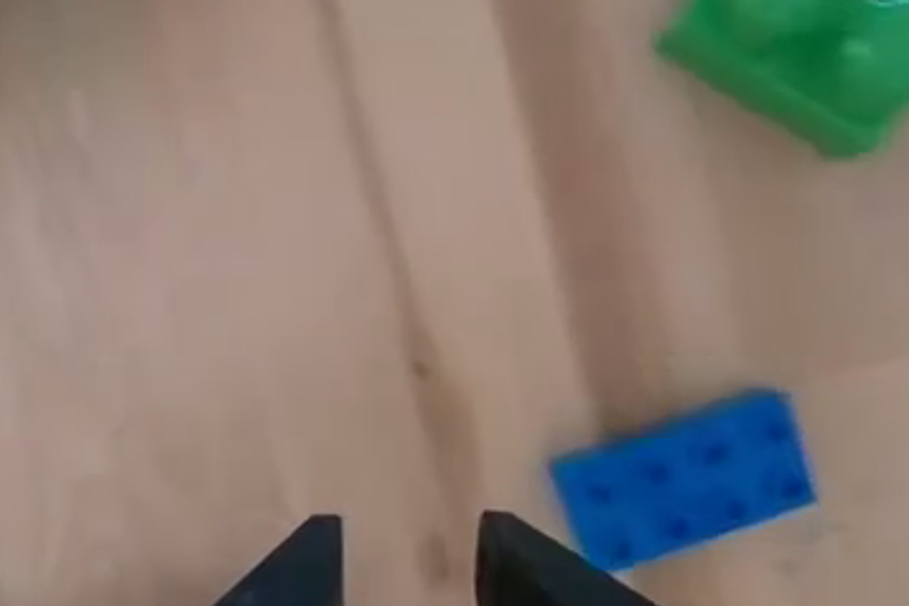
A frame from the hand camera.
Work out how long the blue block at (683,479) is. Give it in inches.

2.6

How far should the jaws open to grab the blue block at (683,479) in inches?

1.3

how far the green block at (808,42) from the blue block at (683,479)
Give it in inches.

4.5

